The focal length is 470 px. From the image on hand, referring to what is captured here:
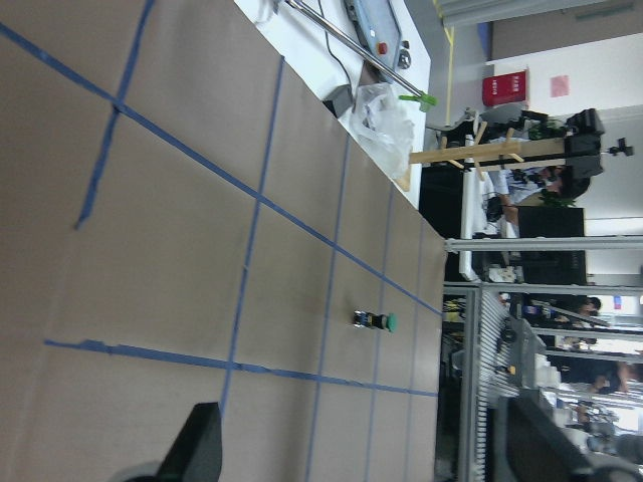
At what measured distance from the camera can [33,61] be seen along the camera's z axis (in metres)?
0.398

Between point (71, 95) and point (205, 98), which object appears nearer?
point (71, 95)

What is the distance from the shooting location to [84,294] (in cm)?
42.4

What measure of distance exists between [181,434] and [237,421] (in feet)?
1.574

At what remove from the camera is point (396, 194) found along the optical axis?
38.69 inches

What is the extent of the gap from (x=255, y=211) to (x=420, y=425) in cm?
65.7

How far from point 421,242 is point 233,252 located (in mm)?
592

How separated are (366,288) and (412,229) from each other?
242mm

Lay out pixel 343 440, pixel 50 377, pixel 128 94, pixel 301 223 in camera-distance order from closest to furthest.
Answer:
pixel 50 377 < pixel 128 94 < pixel 301 223 < pixel 343 440

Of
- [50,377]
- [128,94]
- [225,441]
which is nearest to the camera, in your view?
[50,377]

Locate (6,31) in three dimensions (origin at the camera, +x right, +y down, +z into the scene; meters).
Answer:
(-0.262, -0.174, 0.381)

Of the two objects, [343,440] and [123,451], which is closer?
[123,451]

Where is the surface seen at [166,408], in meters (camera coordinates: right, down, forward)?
(-0.165, 0.173, 0.487)

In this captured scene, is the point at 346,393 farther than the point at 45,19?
Yes

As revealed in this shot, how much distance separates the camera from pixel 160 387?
0.483 m

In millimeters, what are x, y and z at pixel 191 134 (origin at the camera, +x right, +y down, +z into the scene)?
(-153, -125, 536)

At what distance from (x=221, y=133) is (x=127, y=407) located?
32.7 cm

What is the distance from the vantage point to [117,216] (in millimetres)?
454

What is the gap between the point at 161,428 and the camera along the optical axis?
0.481 metres

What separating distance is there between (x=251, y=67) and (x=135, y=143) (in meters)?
0.227

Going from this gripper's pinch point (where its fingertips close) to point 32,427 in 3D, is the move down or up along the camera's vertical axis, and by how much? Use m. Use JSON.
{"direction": "down", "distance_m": 0.095}

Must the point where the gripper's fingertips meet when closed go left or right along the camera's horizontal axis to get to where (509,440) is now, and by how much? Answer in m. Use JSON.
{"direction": "right", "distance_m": 0.044}

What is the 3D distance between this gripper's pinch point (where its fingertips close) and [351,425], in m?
0.674

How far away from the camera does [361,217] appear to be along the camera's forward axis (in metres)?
0.855

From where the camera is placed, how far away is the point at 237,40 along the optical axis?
2.002 ft

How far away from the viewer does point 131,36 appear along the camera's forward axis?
477mm

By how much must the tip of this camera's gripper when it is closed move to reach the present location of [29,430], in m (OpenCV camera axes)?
(-0.254, 0.096, 0.220)
